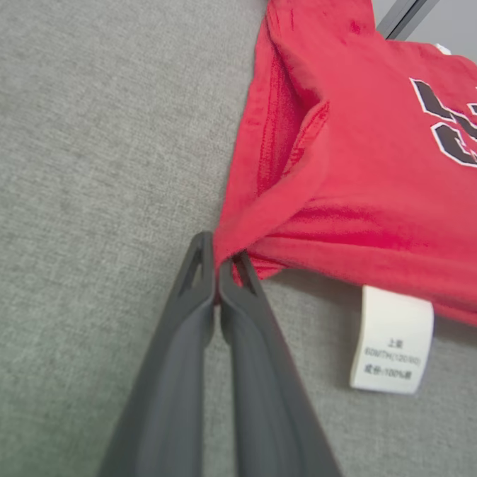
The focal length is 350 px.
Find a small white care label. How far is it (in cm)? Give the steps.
Position in the image: (392, 339)
Opposite edges: (386, 392), (399, 294)
Size in pixels = √((399 - 386)² + (392 - 294)²) = 99 px
Physical size ≈ 3.2 cm
Distance from the camera = focal length × physical size / size in pixels = 350 × 3.2 / 99 = 11.3 cm
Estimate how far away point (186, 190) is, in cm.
12.9
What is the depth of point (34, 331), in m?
0.090
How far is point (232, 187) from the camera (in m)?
0.134
